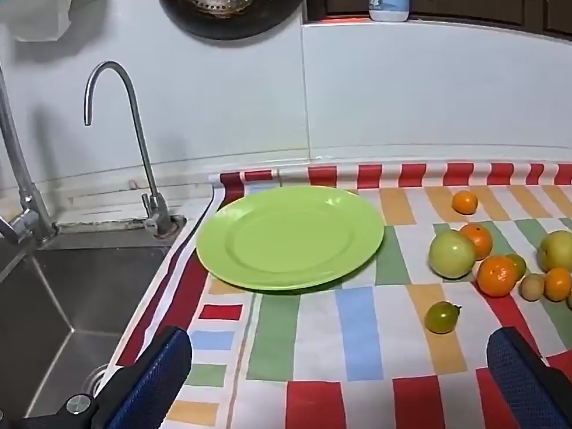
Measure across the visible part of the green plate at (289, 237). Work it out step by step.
Physical span: about 21.6 cm
Opposite edges: (196, 246), (383, 229)
Apparent span = sqrt((383 - 196)^2 + (246 - 229)^2) = 188 px
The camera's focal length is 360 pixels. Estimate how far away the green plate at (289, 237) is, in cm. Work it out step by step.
Distance = focal length * physical span / apparent span = 360 * 21.6 / 188 = 41.4 cm
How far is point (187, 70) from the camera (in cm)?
45.9
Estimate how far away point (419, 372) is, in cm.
26.1
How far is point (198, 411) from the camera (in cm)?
23.1
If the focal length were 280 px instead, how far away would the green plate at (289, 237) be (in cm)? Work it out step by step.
Distance = focal length * physical span / apparent span = 280 * 21.6 / 188 = 32.2 cm
